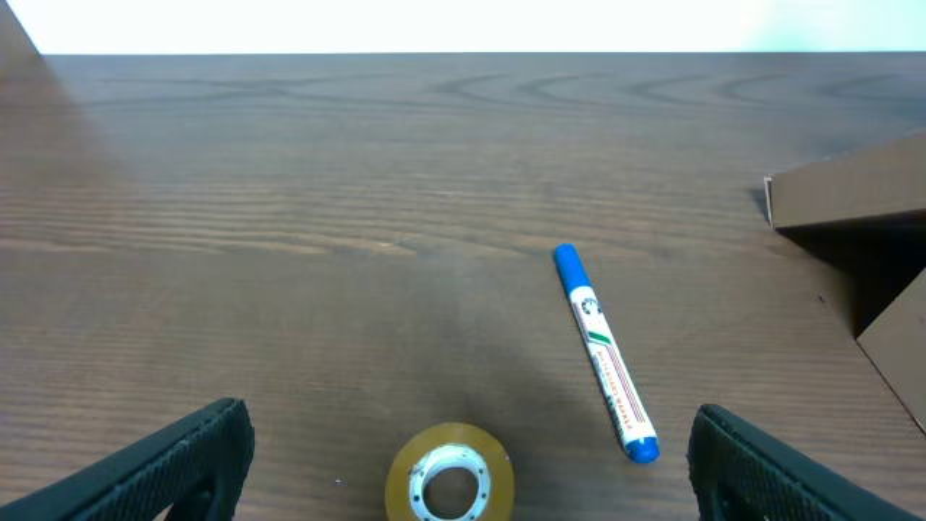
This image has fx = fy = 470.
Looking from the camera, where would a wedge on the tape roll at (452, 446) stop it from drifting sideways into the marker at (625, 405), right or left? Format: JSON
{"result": "right"}
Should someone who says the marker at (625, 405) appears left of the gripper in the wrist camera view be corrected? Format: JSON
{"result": "yes"}
